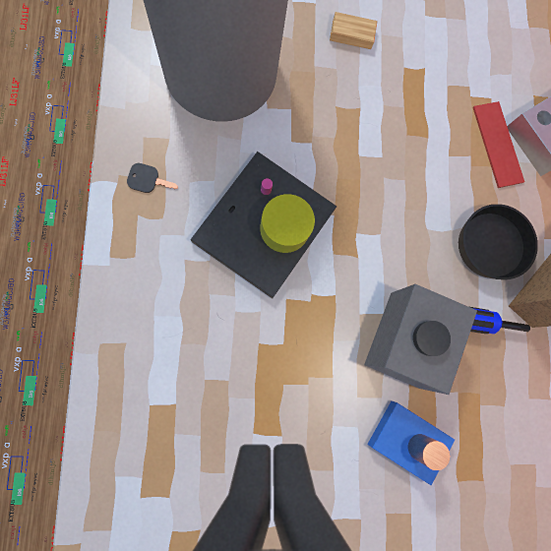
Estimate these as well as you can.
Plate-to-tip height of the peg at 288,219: 31 mm
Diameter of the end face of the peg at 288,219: 49 mm
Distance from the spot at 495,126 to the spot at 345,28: 192 mm
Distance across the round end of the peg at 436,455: 24 mm
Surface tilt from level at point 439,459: 0°
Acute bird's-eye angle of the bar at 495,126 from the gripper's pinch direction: 77°
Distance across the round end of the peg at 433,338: 29 mm
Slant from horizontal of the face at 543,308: 90°
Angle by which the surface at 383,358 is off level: 89°
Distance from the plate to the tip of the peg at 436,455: 35 mm
